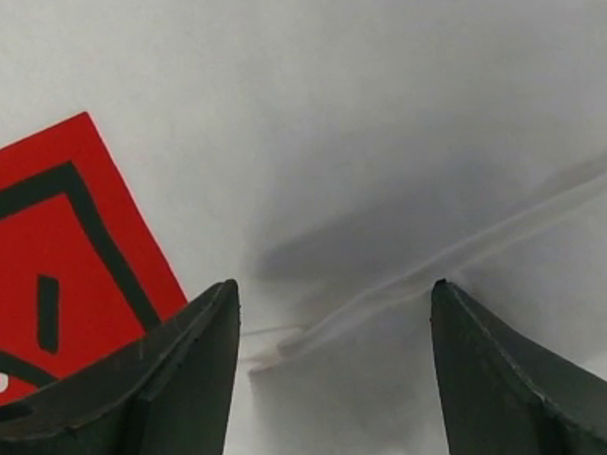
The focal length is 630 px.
Tell me: the surface at (59, 435) or the surface at (18, 193), which is nearer the camera?
[A] the surface at (18, 193) [B] the surface at (59, 435)
B
Quick one: the surface at (555, 50) or the surface at (93, 42), which is farther out from the camera?
[A] the surface at (93, 42) [B] the surface at (555, 50)
A
The surface at (59, 435) from the surface at (337, 305), distance?
[A] 162 mm [B] 106 mm [C] 69 mm
B
Give me the depth of the surface at (337, 305).
[A] 43 mm [B] 22 mm [C] 83 mm [D] 162 mm
D
how far is the surface at (18, 193) from the surface at (555, 50) in real life
[A] 138 mm [B] 278 mm
A
Find the depth of the surface at (31, 219).
[A] 81 mm [B] 172 mm [C] 38 mm
B
